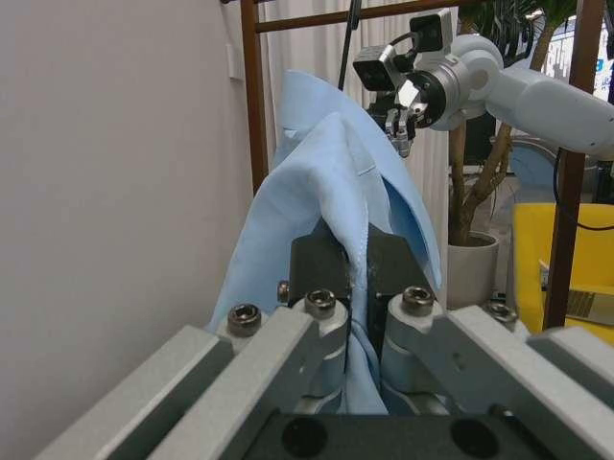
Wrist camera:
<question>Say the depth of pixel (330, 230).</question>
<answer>~169 millimetres.</answer>
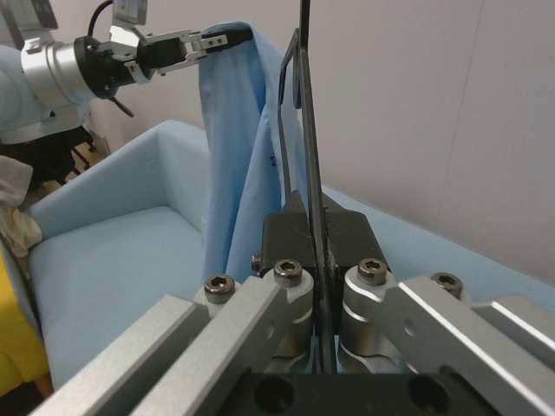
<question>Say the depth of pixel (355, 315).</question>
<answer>~119 millimetres.</answer>
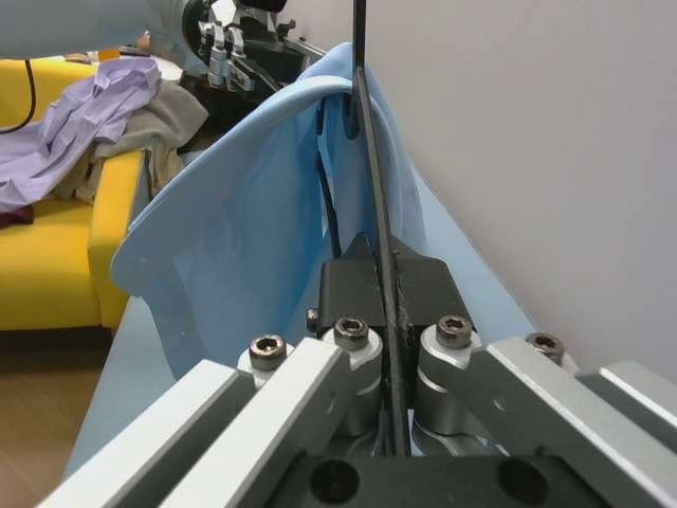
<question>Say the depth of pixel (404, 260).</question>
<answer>~155 millimetres.</answer>
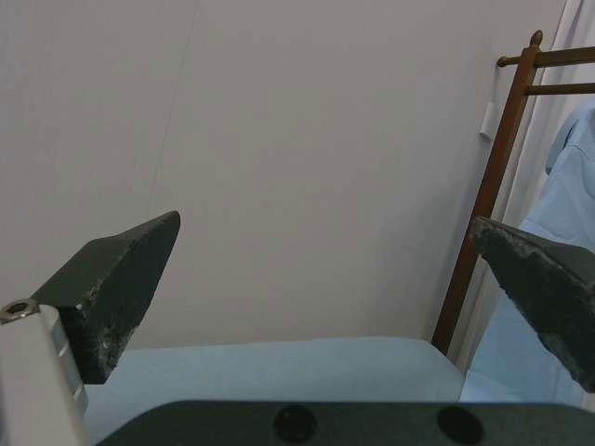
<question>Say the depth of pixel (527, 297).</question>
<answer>~98 millimetres.</answer>
